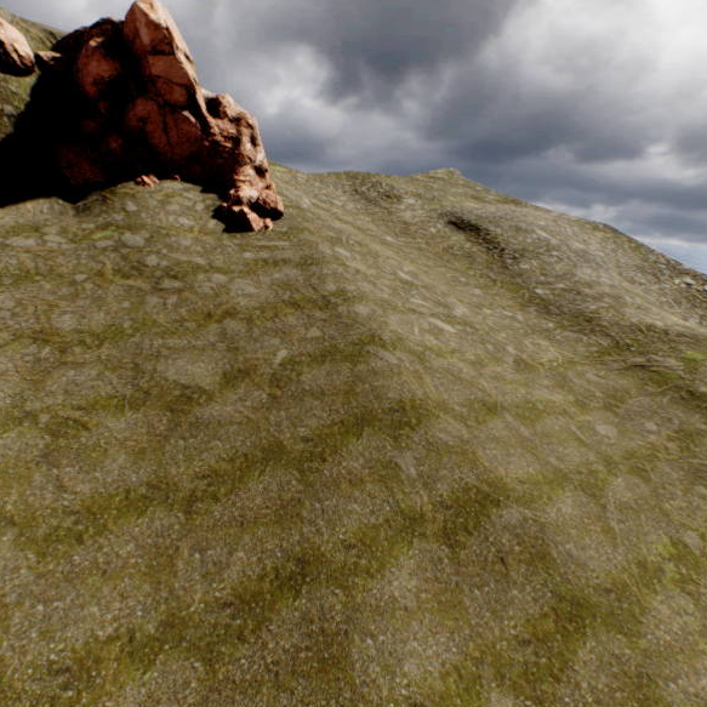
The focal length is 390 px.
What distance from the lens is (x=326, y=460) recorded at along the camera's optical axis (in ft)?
37.0

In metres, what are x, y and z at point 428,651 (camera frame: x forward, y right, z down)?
(8.48, 1.58, 6.30)

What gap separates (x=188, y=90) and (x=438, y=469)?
73.4ft

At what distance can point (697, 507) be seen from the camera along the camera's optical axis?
13954mm

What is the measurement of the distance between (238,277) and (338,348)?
594 centimetres

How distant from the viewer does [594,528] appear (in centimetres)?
1193

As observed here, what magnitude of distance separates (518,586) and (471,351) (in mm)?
10423

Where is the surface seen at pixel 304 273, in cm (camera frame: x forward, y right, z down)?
(1777, -226, -373)

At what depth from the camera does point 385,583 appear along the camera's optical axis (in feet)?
30.4

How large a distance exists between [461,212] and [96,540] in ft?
134

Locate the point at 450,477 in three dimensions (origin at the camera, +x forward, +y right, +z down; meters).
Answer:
(11.63, 2.84, 3.61)

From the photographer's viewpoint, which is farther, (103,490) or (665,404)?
(665,404)

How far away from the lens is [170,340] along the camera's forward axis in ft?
44.5

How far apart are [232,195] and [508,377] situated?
16.9 meters

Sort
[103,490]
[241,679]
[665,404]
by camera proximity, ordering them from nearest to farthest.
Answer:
[241,679]
[103,490]
[665,404]

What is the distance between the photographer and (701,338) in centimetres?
2361

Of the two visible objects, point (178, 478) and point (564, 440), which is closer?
point (178, 478)

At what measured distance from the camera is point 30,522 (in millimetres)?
8840

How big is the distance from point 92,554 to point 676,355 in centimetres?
2761

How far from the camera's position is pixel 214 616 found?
8.35 m

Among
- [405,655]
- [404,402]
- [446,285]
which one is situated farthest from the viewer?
[446,285]

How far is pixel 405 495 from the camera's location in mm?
10937

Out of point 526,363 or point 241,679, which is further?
point 526,363
